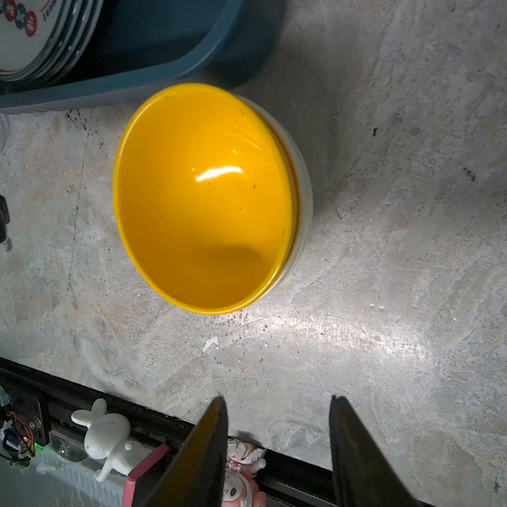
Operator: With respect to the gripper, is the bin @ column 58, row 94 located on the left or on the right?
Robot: left
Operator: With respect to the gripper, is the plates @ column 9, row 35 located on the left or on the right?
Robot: left
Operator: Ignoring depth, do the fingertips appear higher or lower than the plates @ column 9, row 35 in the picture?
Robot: lower
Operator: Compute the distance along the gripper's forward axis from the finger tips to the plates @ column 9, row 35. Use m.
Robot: 0.245 m
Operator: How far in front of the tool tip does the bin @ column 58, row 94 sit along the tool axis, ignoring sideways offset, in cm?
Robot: 14.1 cm
